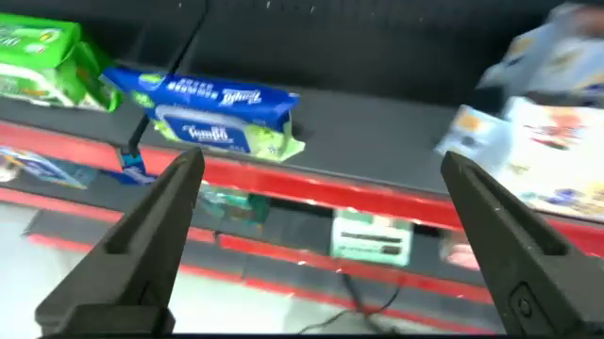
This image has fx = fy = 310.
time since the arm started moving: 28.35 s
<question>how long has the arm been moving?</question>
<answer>28.35 s</answer>
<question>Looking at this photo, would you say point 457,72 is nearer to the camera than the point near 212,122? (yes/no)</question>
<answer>No.</answer>
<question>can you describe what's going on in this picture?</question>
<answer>a gripper with two dark fingers is reaching toward a dark shelf with a red front edge. blue, green and pale packs are sitting on the shelf, and more items can be seen on a lower level. a cable is hanging near the bottom of the view.</answer>
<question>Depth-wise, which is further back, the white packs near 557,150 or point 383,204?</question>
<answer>Point 383,204.</answer>
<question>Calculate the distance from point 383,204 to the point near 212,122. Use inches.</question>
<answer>Approx. 8.7 in.</answer>
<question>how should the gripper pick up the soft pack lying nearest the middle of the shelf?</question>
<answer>close on it gently so the soft wrapper doesn't get crushed or torn.</answer>
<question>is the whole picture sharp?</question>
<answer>no, it's fairly soft overall and the packs on the right are especially blurry.</answer>
